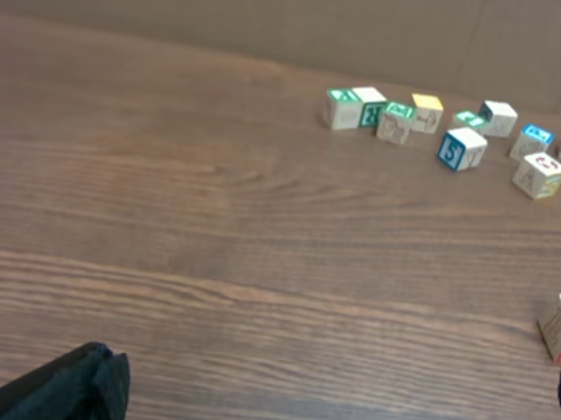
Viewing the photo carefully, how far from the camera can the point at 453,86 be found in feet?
1.86

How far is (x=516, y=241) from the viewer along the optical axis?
0.34 meters

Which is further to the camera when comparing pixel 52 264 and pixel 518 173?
pixel 518 173

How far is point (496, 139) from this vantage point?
0.48 metres

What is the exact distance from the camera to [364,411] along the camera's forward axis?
0.726ft

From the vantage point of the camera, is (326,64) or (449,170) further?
(326,64)

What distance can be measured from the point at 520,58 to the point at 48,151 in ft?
1.76

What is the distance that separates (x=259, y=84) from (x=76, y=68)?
0.19 meters

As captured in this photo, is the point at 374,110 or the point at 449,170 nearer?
the point at 449,170

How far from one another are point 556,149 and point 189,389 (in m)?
0.48

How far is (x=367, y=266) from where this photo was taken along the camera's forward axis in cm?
30.2

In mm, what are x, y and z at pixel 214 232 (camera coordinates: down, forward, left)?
(16, 315, 45)

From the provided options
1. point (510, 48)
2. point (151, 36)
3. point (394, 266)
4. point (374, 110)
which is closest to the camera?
point (394, 266)

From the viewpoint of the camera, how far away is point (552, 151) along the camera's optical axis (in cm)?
47.0

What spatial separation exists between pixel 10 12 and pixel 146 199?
0.46 metres

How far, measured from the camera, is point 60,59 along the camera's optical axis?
1.649 feet

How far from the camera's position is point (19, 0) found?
0.60 m

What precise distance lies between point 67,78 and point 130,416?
37.8 centimetres

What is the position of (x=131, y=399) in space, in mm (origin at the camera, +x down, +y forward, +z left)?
(92, 218, 72)

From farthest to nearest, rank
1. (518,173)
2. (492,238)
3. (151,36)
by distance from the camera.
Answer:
(151,36) > (518,173) > (492,238)

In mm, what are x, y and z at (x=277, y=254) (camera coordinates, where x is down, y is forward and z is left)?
(31, 304, 1)

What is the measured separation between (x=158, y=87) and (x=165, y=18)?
0.16 meters

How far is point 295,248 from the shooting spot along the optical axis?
310 millimetres
